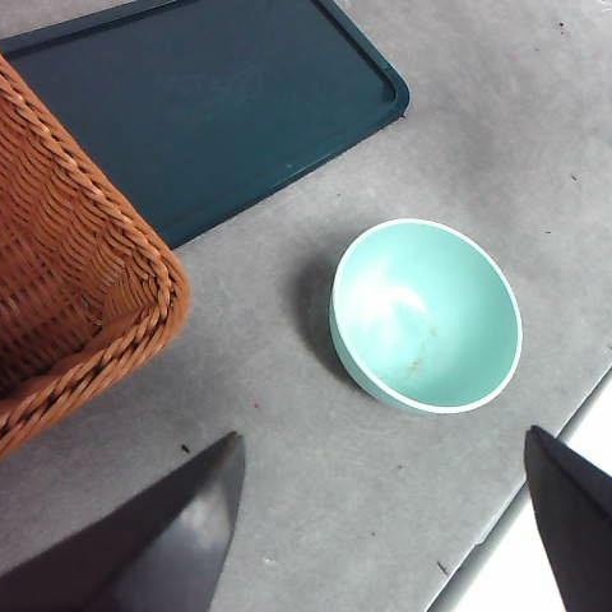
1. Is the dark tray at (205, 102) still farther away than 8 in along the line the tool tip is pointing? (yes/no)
Yes
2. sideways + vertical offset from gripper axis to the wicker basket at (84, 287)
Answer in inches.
6.2 in left; 1.0 in down
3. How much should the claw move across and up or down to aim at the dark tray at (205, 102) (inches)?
4.8 in left; 2.5 in up
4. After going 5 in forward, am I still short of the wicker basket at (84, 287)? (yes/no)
Yes
